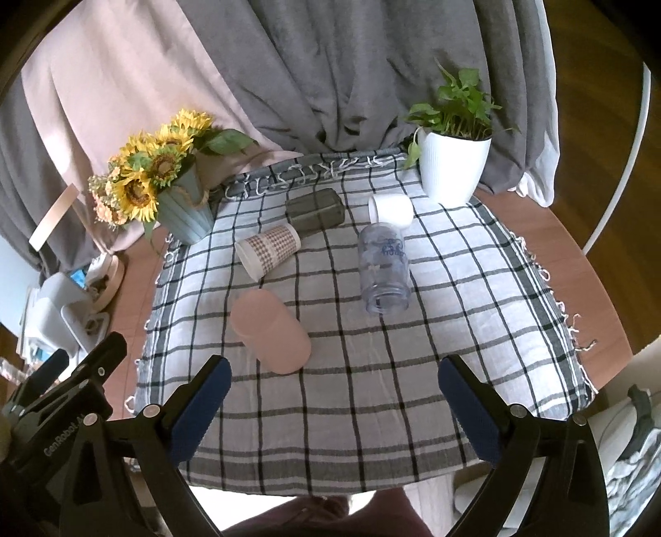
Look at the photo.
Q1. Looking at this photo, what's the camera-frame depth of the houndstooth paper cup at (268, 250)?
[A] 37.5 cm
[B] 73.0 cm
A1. [A] 37.5 cm

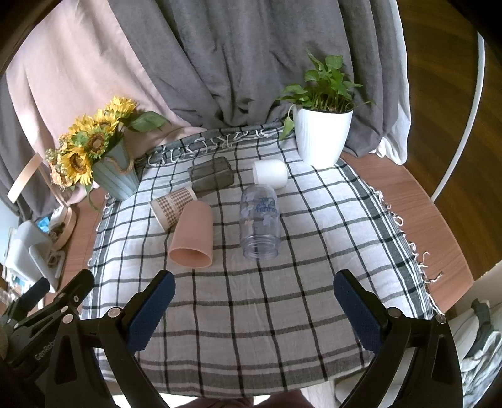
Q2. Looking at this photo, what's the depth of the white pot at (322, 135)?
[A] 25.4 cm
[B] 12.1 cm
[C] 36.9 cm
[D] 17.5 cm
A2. [C] 36.9 cm

